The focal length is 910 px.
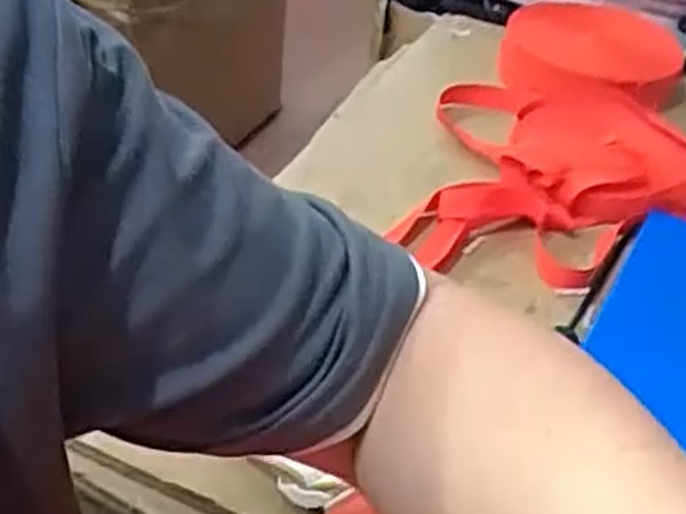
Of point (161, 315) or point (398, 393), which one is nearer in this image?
point (161, 315)

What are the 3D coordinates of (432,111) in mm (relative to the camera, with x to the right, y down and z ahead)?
(91, -147, 906)

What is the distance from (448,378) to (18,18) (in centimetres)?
16.5

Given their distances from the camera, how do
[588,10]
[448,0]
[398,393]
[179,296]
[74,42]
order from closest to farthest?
[74,42] → [179,296] → [398,393] → [588,10] → [448,0]

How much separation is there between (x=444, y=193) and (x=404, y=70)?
28.8 centimetres

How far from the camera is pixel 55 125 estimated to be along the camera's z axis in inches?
9.46

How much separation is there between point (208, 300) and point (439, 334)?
0.270ft

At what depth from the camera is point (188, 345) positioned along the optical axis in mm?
278

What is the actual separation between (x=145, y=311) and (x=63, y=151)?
0.053m

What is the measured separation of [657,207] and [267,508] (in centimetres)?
42.6

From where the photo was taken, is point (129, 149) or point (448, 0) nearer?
point (129, 149)

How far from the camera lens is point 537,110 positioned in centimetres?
85.9

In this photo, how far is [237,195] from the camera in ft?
0.942

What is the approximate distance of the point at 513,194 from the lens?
0.715 meters

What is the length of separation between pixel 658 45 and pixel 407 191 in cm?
36.4

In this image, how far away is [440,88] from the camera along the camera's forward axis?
2.962 feet

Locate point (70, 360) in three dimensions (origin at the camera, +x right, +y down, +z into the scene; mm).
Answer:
(-79, 30, 271)

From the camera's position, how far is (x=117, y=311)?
26.5cm

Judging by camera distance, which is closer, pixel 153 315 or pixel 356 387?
pixel 153 315

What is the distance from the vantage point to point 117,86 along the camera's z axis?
26.4cm

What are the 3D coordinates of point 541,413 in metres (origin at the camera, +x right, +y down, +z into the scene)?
(0.057, 0.045, 0.260)

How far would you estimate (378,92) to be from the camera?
1005 mm

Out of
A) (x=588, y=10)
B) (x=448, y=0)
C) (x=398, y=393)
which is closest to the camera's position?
(x=398, y=393)
